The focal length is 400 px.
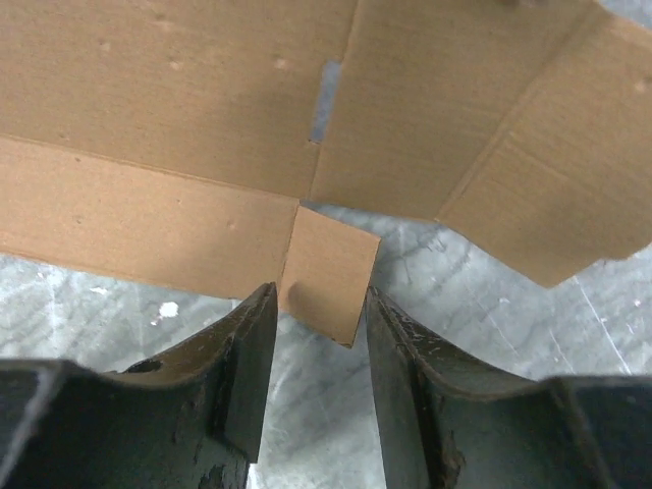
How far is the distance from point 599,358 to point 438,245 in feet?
0.300

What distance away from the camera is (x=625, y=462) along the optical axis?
0.029 meters

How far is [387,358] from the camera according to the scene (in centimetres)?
10.4

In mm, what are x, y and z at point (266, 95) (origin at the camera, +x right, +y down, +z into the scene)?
(-18, -47, 122)

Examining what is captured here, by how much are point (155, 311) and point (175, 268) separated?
0.066ft

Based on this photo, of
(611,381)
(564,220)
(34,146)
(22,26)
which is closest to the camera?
(611,381)

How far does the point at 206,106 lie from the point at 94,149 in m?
0.056

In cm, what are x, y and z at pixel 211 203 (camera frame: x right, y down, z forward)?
(-4.6, -1.8, 16.2)

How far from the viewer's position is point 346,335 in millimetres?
155

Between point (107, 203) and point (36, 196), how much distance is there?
29 mm

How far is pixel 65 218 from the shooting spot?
0.527 feet

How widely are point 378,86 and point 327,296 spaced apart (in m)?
0.078

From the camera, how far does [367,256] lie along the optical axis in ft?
0.485

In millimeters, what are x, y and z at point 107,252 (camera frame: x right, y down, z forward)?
(-90, 2, 164)

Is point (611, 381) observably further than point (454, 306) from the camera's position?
No

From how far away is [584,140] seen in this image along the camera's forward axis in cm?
10.8

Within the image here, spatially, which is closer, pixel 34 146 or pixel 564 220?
pixel 564 220

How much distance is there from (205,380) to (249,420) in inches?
1.51

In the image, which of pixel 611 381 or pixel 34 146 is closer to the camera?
pixel 611 381

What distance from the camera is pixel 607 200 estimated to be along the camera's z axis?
117 mm

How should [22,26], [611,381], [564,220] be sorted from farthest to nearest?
[564,220] > [22,26] > [611,381]

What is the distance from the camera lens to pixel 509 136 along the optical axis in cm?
11.8

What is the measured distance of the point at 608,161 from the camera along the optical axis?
0.356ft
